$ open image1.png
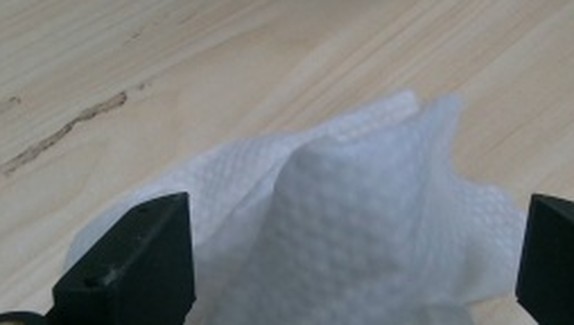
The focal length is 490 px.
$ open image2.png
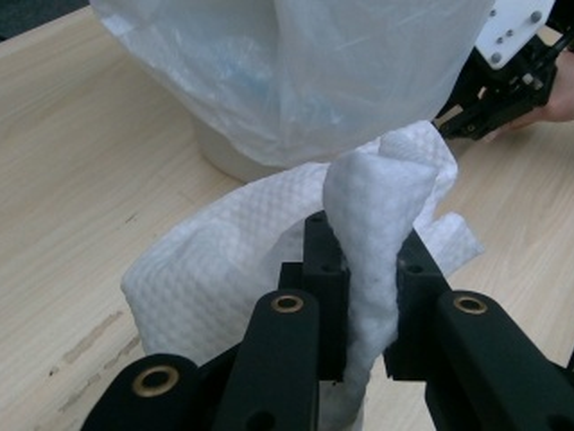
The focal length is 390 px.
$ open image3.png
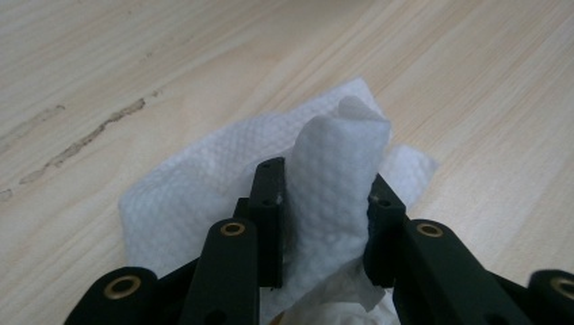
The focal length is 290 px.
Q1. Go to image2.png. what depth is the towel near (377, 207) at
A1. 80 millimetres

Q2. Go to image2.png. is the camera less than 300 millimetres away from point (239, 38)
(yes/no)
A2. Yes

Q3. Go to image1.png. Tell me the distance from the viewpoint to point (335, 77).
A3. 179 millimetres

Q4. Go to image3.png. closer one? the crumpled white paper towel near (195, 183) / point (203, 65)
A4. The crumpled white paper towel near (195, 183)

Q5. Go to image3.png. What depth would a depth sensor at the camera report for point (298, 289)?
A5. 79 millimetres

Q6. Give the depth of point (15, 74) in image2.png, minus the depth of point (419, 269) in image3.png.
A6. 342 millimetres

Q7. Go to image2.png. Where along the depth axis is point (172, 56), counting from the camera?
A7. 212 millimetres

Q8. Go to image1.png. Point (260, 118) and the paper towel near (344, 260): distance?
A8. 91 millimetres

